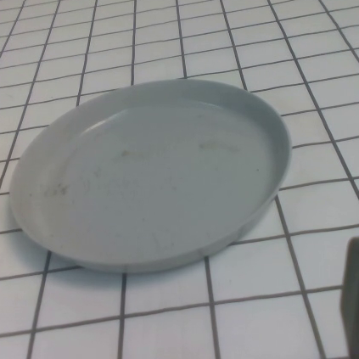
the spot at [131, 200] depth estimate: 34.4 centimetres
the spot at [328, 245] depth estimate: 29.0 centimetres
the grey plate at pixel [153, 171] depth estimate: 36.3 centimetres
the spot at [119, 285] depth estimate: 29.4 centimetres
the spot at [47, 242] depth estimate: 32.0 centimetres
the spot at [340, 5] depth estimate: 51.7 centimetres
